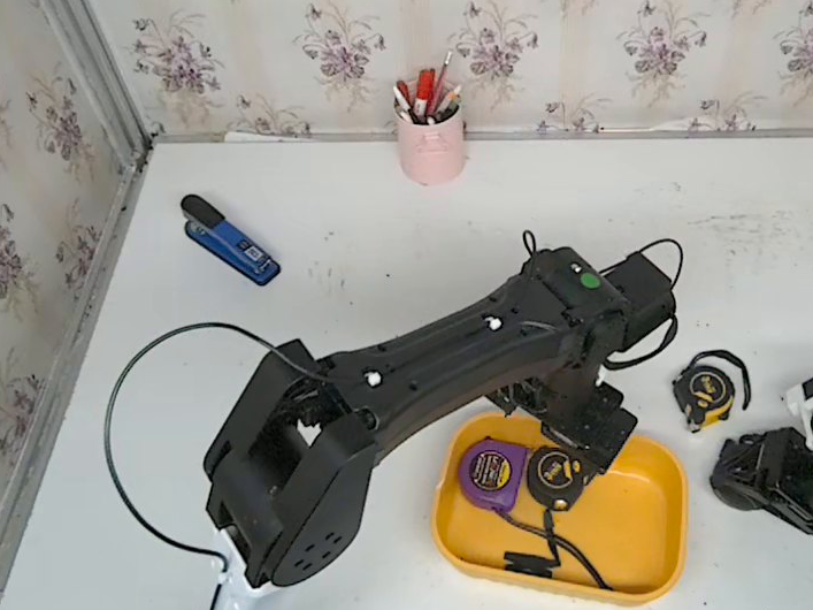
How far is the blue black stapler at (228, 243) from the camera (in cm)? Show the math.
Opposite edges: (179, 206), (278, 280)
Real span ~ 16.2 cm
Span in the image = sqrt((278 - 179)**2 + (280 - 206)**2) = 124 px
Focal length ~ 840 px
Distance from the camera = focal length * real span / span in the image = 840 * 16.2 / 124 = 109.7 cm
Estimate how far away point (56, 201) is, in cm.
107.5
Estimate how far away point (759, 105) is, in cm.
125.1
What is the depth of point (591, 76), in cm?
119.5
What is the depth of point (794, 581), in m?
0.84
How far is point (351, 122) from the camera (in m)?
1.24
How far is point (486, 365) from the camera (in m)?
0.56
